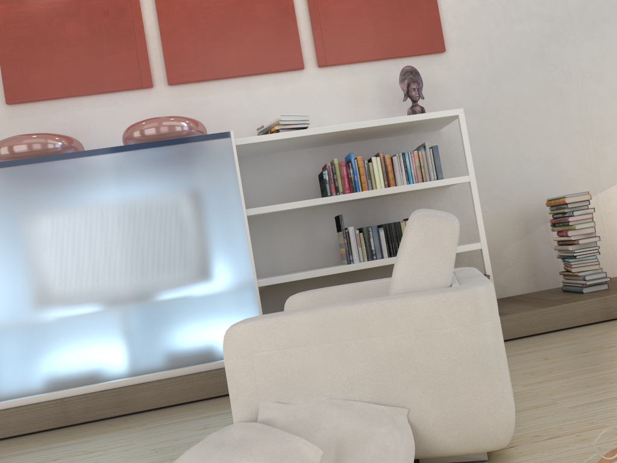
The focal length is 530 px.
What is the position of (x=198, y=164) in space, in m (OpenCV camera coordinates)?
(-0.66, -0.40, 3.21)

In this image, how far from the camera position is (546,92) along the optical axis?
4240mm

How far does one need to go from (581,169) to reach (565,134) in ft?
1.01

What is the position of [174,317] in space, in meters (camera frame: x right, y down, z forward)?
(-0.79, 0.51, 3.15)

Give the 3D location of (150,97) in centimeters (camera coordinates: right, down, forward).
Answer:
(-114, -97, 387)

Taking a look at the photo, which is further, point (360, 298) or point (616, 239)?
point (616, 239)

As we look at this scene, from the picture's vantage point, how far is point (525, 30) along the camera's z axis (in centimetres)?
425

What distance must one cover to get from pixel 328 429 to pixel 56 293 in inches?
82.3

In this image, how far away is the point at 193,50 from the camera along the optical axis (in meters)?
3.88

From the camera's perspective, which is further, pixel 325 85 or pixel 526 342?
pixel 325 85

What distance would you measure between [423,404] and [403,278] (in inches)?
16.1

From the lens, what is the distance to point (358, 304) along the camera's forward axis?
172cm

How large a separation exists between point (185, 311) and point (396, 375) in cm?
178

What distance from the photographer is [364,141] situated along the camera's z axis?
13.3 ft

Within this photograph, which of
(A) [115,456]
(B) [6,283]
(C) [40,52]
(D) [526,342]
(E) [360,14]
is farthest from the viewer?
(E) [360,14]

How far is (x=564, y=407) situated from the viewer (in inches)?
82.6

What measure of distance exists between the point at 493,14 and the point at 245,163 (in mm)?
2294

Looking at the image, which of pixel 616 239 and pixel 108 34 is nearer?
pixel 108 34

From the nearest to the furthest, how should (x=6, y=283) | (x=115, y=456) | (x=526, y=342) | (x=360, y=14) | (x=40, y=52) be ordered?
1. (x=115, y=456)
2. (x=6, y=283)
3. (x=526, y=342)
4. (x=40, y=52)
5. (x=360, y=14)

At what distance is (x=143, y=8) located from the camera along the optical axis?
12.8ft

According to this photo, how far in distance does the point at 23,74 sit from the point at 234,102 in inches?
57.7

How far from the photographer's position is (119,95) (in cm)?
384

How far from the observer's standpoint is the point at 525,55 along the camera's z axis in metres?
4.24
